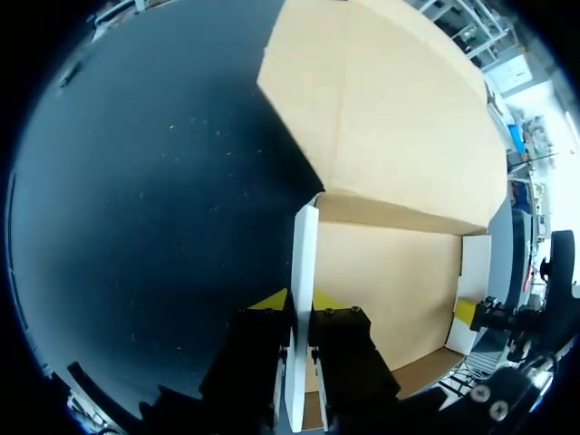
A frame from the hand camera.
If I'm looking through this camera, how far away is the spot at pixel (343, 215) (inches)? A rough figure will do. 5 inches
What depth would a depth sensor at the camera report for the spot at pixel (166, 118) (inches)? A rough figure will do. 4 inches
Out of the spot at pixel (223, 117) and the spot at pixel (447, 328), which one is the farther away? The spot at pixel (447, 328)
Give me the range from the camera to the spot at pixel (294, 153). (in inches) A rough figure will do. 5 inches
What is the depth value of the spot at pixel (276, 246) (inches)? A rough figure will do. 4 inches
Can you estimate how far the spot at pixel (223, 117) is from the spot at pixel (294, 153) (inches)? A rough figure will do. 2 inches
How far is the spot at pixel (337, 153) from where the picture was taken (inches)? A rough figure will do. 5 inches
